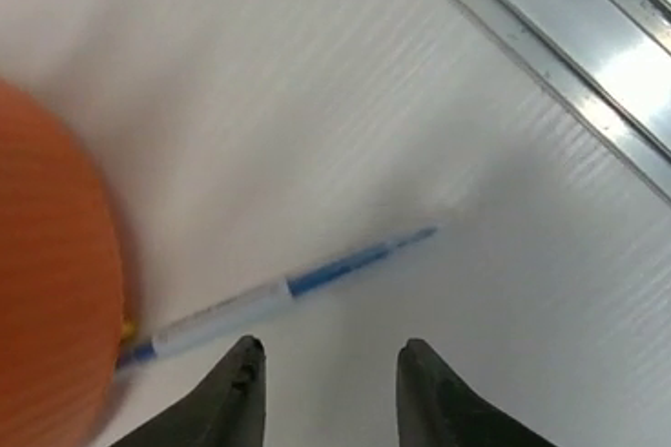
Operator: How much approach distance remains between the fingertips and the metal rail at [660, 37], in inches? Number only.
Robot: 3.9
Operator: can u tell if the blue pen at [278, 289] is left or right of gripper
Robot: left
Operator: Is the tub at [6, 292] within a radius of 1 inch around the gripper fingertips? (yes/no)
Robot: No
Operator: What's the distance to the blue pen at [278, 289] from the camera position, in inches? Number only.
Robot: 8.8
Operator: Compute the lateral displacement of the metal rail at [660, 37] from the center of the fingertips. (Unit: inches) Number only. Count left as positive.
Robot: -3.8
